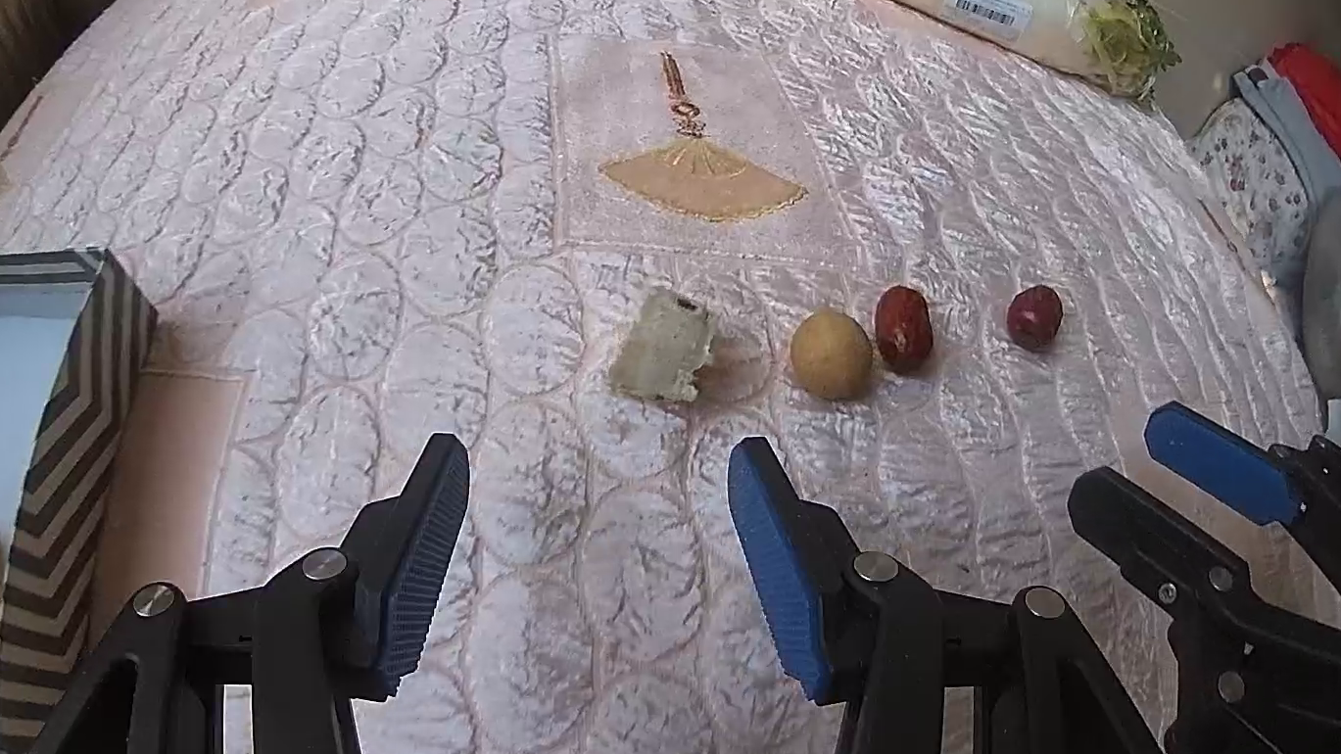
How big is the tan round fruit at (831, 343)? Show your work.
Real size ≈ 2.5 cm
Edge pixels: (831, 309), (831, 400)
Size in pixels = 400 − 309 = 91 px
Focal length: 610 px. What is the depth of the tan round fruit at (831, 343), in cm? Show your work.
Distance = focal length × real size ÷ size in pixels = 610 × 2.5 ÷ 91 = 16.8 cm
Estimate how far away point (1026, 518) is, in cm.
14.4
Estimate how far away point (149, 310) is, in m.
0.16
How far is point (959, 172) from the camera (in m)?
0.23
